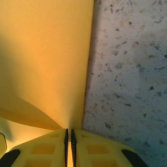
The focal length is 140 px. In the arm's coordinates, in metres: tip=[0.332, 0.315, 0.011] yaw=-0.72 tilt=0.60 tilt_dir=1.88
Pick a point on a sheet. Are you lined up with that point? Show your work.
Sheet: at (43, 52)
Where the gripper would land if it went straight down: (70, 135)
Error right in the image ≈ -0.019 m
Error up in the image ≈ 0.057 m
Image right, in the arm's axes = (cos(yaw), sin(yaw)) = (cos(-0.72), sin(-0.72)) = (0.752, -0.659)
Image up, in the arm's axes = (-sin(yaw), cos(yaw)) = (0.659, 0.752)
Move = error right × image right + error up × image up = -0.019 × (0.752, -0.659) + 0.057 × (0.659, 0.752) = (0.023, 0.055) m
New position = tip + move = (0.332, 0.315) + (0.023, 0.055) = (0.355, 0.370) m
Length of the move = √(0.023² + 0.055²) = 0.060 m
Lined up (within 0.02 m)? 0.060 ≥ 0.02, so no
